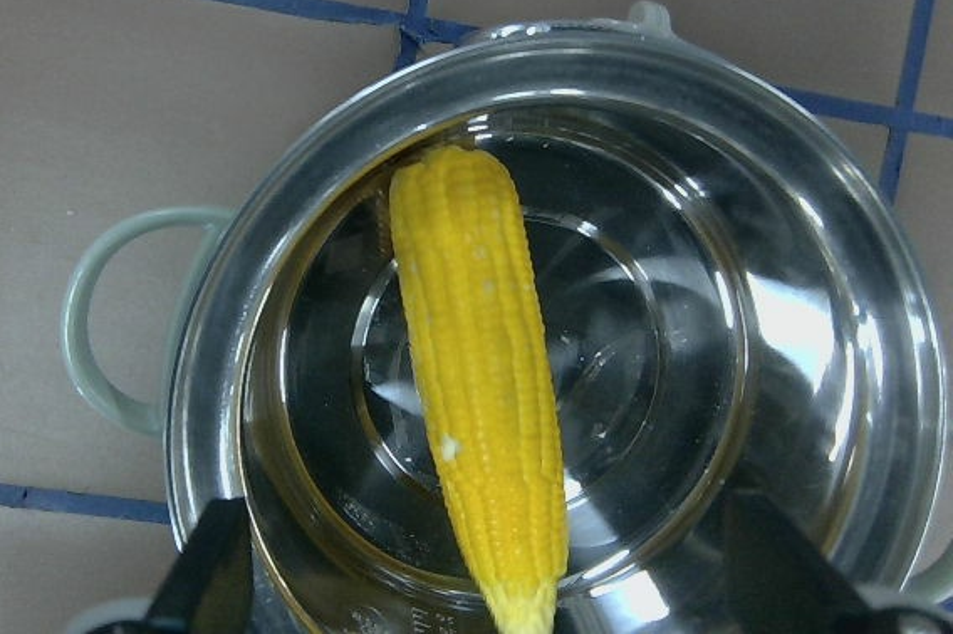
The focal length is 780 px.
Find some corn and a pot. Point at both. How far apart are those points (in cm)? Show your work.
Corn: pixel (480, 366), depth ≈ 26.8 cm
Pot: pixel (742, 336), depth ≈ 31.1 cm
Gap in the image plane ≈ 10.8 cm
Depth gap = 31.1 − 26.8 = 4.3 cm
Total distance = √(gap in the image plane² + depth gap²) = √(10.8² + 4.3²) = 11.6 cm
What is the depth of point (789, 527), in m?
0.13
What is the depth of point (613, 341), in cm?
33.5
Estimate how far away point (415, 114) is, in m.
0.23
